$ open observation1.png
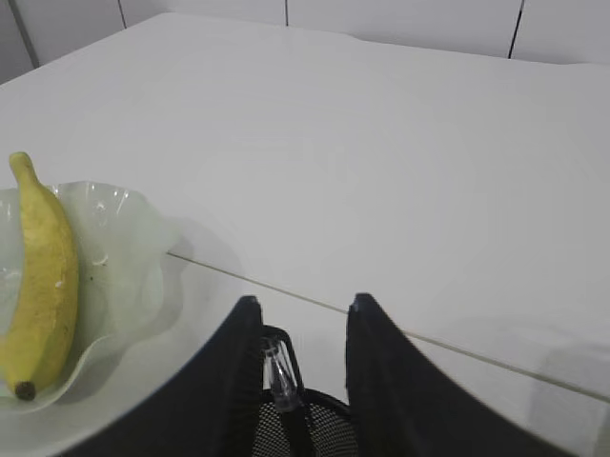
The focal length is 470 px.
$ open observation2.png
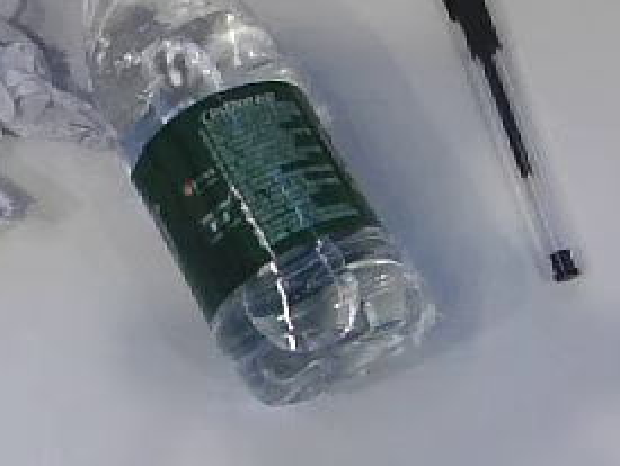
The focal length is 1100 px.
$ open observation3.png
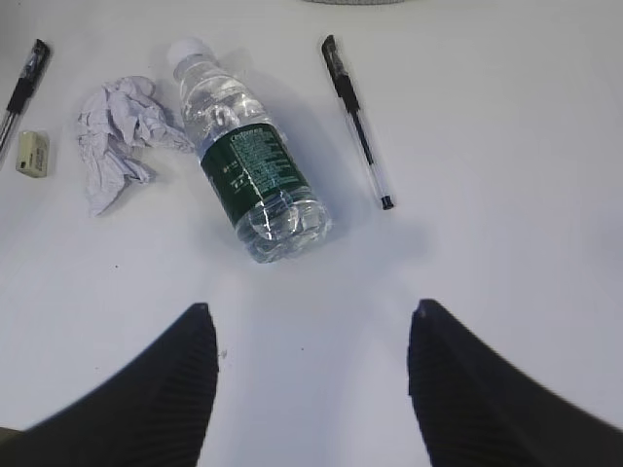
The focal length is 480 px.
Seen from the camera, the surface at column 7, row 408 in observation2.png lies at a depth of 37.0 cm.
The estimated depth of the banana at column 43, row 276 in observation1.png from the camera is 35.4 cm.
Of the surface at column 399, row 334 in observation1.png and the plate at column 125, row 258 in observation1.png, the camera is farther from the plate at column 125, row 258 in observation1.png.
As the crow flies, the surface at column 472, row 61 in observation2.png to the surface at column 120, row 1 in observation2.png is 11.7 cm.
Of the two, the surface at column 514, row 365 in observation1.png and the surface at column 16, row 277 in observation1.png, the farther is the surface at column 16, row 277 in observation1.png.
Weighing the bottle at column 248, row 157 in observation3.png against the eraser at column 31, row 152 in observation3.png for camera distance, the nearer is the bottle.
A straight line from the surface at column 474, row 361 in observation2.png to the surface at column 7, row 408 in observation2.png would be 15.4 cm long.
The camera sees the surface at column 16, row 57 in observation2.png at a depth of 35.4 cm.
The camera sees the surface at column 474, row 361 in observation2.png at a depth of 34.8 cm.
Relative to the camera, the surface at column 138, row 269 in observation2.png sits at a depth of 37.6 cm.
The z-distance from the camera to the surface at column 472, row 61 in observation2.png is 37.8 cm.
